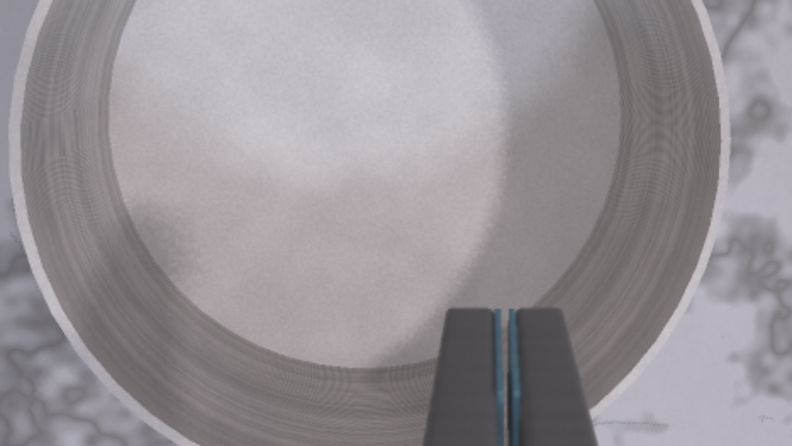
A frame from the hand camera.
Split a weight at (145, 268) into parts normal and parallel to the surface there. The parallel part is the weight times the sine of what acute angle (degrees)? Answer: 89 degrees
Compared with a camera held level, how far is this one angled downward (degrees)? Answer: 77 degrees
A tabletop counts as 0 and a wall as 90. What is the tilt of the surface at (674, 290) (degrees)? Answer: 89 degrees
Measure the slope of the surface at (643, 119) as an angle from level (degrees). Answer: 89 degrees
